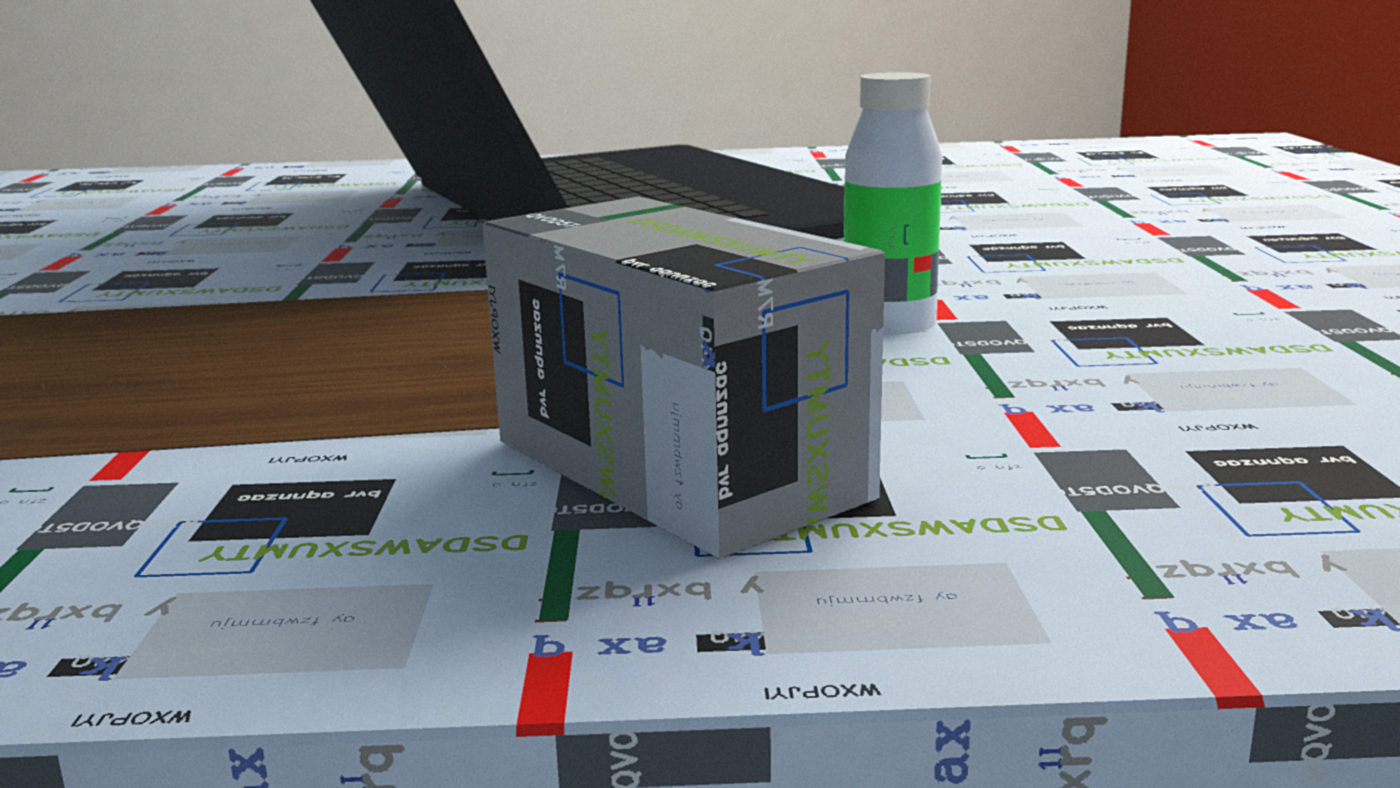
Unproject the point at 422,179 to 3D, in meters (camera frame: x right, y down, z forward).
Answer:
(-0.206, -0.160, 0.960)

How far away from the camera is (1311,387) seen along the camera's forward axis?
495 mm

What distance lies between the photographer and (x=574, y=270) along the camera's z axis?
393mm

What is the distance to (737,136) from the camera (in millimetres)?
3255

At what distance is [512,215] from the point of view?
768mm

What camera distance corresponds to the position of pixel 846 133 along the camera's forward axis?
3.359 m

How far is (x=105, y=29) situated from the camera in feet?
8.828

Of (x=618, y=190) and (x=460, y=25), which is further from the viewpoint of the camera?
(x=618, y=190)

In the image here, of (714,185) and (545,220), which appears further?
(714,185)

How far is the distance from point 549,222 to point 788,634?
17.1cm

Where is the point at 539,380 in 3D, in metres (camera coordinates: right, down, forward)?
(-0.053, -0.004, 0.426)

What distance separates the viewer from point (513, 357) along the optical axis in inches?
17.19

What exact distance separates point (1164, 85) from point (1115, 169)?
2.746 m

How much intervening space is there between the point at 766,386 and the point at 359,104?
2748 mm

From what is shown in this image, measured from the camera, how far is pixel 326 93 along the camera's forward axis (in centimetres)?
288.1

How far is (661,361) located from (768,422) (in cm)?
3.5

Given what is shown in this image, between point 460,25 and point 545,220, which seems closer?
point 545,220
